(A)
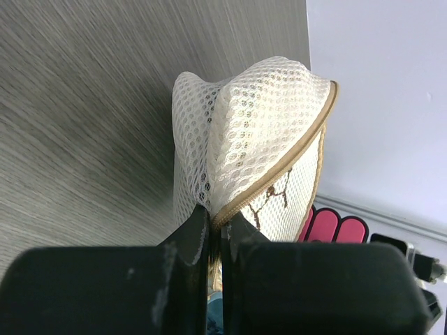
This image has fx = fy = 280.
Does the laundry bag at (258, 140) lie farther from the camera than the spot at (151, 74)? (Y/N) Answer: N.
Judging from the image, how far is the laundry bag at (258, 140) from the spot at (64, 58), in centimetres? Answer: 13.1
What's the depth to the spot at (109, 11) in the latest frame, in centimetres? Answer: 18.1
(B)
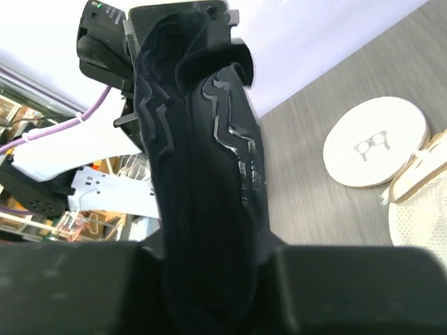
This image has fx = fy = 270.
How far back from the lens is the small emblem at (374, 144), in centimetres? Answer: 44.2
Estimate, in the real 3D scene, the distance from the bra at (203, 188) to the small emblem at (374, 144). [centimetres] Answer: 43.9
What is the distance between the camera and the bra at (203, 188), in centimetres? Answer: 8.4
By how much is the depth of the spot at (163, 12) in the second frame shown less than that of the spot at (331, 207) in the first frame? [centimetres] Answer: 77.9
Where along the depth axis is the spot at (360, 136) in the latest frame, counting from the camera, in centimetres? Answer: 46.7
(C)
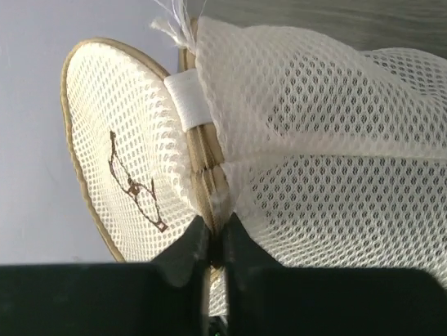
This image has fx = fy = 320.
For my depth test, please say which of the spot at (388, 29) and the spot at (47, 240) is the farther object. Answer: spot at (47, 240)
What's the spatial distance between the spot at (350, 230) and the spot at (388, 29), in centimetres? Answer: 15.6
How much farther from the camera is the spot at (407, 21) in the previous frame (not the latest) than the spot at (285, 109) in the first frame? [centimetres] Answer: 35.8
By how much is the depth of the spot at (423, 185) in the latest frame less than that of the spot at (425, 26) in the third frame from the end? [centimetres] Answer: 25.8
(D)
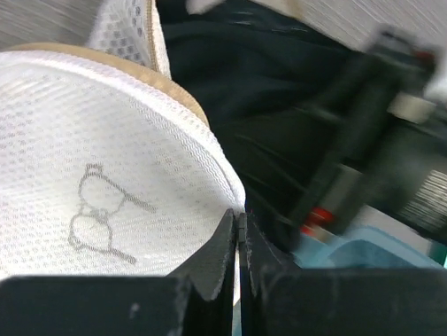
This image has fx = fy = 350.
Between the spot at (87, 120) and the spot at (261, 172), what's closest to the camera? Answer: spot at (87, 120)
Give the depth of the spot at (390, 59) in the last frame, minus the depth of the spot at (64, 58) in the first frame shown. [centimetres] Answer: -3.5
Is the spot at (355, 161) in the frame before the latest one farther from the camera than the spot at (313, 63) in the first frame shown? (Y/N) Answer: N.
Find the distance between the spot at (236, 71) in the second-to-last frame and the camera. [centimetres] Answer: 13.3
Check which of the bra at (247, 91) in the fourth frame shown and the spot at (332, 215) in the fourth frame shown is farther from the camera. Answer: bra at (247, 91) in the fourth frame shown
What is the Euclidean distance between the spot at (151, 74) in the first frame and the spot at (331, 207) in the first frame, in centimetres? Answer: 87.8
